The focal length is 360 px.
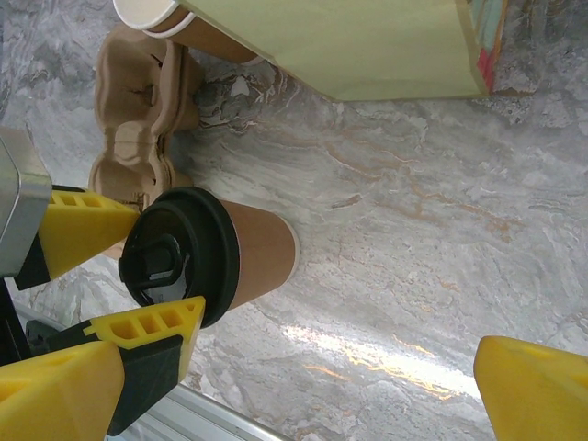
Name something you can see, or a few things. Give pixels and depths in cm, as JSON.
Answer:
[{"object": "cardboard cup carrier", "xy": [138, 100], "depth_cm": 35.3}, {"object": "marble tabletop", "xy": [367, 248], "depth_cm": 25.9}]

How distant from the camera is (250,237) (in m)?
0.224

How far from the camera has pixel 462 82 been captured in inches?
7.67

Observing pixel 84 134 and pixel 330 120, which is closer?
pixel 330 120

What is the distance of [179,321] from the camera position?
0.172 meters

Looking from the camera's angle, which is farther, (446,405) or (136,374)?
(446,405)

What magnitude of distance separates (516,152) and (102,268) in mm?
440

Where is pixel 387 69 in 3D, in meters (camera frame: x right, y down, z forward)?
(0.049, -0.080, 0.189)

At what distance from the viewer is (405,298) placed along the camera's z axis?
24.5 centimetres

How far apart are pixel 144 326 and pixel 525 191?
219 millimetres

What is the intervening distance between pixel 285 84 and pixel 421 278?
0.614 ft

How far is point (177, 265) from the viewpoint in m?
0.203

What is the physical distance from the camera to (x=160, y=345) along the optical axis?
0.150 meters

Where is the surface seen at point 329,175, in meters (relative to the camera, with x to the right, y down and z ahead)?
(0.026, -0.035, 0.276)

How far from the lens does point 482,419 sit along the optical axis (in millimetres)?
220

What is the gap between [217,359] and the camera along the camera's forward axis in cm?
33.5

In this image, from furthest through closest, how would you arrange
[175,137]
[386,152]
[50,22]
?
[50,22], [175,137], [386,152]

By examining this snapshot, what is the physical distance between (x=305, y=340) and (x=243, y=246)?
0.114 m
